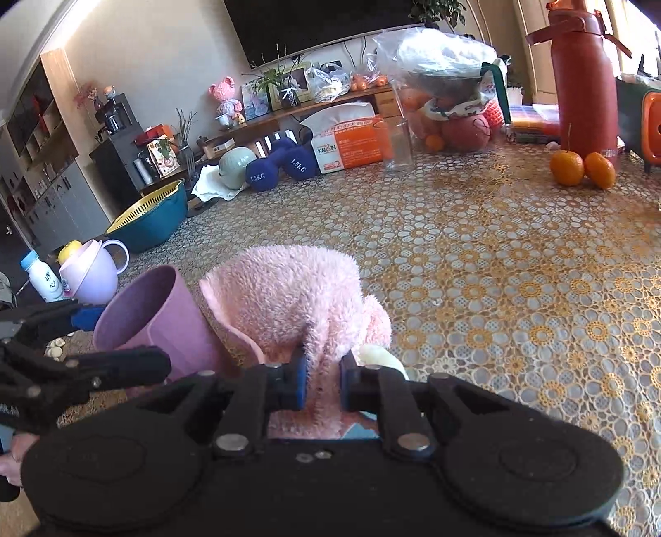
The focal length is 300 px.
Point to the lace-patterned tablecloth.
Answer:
[517, 269]

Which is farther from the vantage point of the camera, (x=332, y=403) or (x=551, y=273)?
(x=551, y=273)

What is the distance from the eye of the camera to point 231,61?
1690mm

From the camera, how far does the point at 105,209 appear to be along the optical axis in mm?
2531

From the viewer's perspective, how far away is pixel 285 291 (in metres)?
0.140

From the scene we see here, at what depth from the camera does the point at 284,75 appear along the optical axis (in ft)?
5.460

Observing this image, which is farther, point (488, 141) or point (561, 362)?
point (488, 141)

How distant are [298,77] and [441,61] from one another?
1.691 meters

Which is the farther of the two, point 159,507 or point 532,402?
point 532,402

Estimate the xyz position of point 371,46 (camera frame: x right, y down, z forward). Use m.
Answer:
(0.290, -1.449, 1.478)

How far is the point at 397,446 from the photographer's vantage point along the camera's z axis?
0.181 ft

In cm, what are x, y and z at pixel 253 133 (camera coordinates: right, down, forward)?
(-47.4, -99.1, 186.5)

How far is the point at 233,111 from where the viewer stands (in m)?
1.872

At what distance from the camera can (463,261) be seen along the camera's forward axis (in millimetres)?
259

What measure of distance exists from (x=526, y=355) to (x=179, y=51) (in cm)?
265.0

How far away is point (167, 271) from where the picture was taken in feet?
0.615

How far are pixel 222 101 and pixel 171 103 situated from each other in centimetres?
57.4

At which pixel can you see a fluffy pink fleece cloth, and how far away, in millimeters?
[296, 298], 138 millimeters

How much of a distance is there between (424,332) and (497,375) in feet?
0.213
